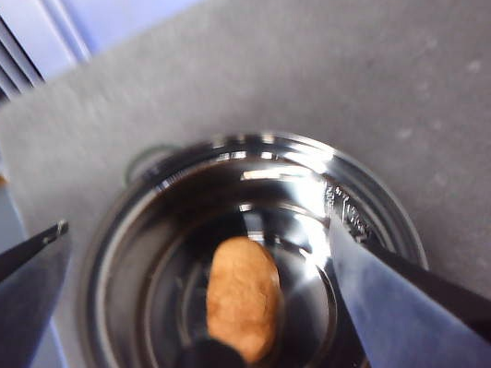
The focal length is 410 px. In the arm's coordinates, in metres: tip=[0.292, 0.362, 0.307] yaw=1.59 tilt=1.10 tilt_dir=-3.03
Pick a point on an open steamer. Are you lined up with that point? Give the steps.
Open steamer: at (179, 251)
Where the gripper would land, going straight down: (236, 341)
Gap right in the image ~ -0.060 m
Gap up in the image ~ 0.118 m
Image right, in the arm's axes = (cos(yaw), sin(yaw)) = (cos(1.59), sin(1.59)) = (-0.019, 1.000)
Image up, in the arm's axes = (-sin(yaw), cos(yaw)) = (-1.000, -0.019)
Move = gap right * image right + gap up * image up = -0.060 * (-0.019, 1.000) + 0.118 * (-1.000, -0.019) = (-0.117, -0.062) m
Target = tip + move = (0.292, 0.362) + (-0.117, -0.062) = (0.175, 0.300) m
Length of the move = sqrt((-0.117)**2 + (-0.062)**2) = 0.132 m
Lined up (within 0.02 m)? 0.132 >= 0.02, so no
